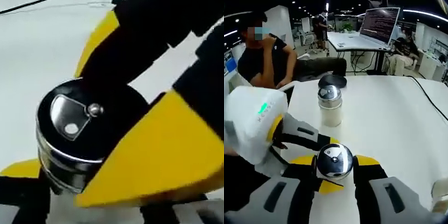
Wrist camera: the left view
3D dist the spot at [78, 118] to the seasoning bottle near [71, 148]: 11 mm.
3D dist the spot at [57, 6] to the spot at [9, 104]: 372 mm.
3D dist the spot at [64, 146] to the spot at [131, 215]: 93 mm.
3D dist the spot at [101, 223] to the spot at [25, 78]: 178 mm.
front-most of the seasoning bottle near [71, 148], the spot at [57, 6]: The seasoning bottle near [71, 148].
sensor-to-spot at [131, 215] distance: 121 mm.
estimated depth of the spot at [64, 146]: 59 mm.
